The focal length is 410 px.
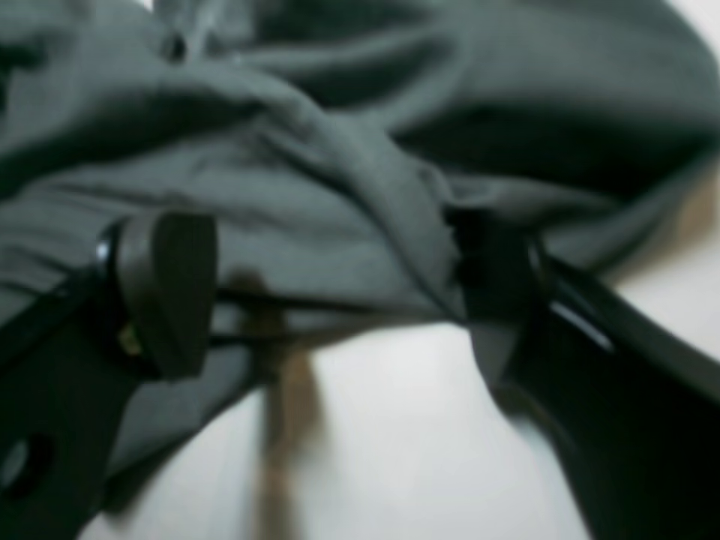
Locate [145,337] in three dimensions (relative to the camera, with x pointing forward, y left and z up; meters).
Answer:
(0.073, 0.039, -0.012)

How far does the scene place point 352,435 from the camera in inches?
4.70

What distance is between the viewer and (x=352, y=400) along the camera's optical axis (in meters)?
0.121

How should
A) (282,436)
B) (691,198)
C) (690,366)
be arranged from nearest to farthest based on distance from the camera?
(690,366), (691,198), (282,436)

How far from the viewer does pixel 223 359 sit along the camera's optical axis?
0.383 ft

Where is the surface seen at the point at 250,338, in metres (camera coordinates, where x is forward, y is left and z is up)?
(0.114, 0.031, -0.019)

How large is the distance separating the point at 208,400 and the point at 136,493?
6.3 cm

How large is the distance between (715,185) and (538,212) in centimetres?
4.1

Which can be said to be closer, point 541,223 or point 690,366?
point 690,366

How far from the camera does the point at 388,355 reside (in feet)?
0.374

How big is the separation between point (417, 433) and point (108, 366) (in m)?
0.079

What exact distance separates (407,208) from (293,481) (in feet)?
0.290

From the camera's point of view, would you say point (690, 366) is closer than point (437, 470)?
Yes

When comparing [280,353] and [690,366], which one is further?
[280,353]

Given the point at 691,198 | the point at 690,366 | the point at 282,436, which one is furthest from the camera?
the point at 282,436

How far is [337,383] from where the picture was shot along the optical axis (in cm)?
12.3

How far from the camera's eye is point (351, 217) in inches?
4.29

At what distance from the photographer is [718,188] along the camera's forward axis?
0.322 feet

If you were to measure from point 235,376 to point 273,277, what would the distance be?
1.23 inches

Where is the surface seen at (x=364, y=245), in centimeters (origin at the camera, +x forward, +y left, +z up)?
(10.7, -0.1, 0.6)

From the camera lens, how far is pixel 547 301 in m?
0.069

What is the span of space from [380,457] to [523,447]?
0.038m

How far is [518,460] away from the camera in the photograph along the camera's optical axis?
0.104m
